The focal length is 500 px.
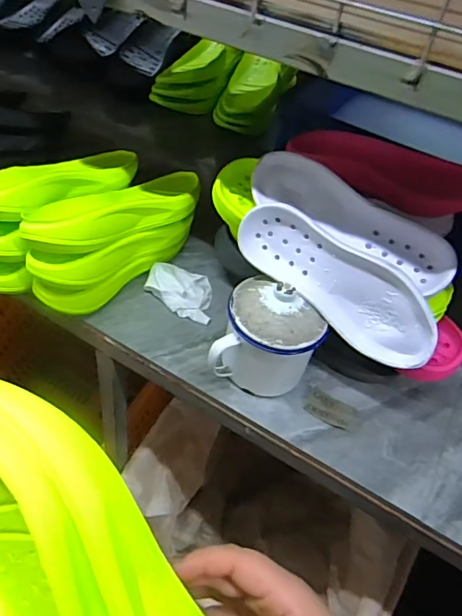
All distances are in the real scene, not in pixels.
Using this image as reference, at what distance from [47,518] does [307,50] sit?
37.6cm

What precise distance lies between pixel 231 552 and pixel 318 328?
0.283 m

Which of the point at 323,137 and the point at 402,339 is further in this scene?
the point at 323,137

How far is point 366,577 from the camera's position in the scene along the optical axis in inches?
33.91

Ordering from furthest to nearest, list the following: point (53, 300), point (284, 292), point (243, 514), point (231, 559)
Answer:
point (243, 514) > point (53, 300) > point (284, 292) > point (231, 559)

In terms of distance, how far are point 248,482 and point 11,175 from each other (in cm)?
90.4

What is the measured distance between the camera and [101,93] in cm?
110.1

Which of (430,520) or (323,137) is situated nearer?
(430,520)

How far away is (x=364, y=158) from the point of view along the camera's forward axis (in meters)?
0.665

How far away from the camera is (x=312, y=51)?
0.396 m

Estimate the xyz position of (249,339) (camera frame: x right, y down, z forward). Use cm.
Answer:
(1.7, 3.1, 51.5)

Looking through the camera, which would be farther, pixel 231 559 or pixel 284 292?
pixel 284 292

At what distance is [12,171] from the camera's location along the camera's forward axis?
615mm

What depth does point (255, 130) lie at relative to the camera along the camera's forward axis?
92.5 centimetres

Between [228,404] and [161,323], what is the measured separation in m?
0.143

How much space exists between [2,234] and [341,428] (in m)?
0.464

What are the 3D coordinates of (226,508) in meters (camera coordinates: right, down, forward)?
(-0.015, 0.474, 1.203)

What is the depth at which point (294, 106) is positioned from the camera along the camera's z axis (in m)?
0.739

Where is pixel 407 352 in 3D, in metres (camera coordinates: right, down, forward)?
(0.178, 0.044, 0.533)

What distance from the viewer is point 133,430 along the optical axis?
1099 mm

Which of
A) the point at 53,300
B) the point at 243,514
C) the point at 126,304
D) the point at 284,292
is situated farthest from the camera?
the point at 243,514

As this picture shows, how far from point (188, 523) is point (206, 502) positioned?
10.2cm

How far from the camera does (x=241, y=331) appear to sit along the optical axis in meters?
0.519
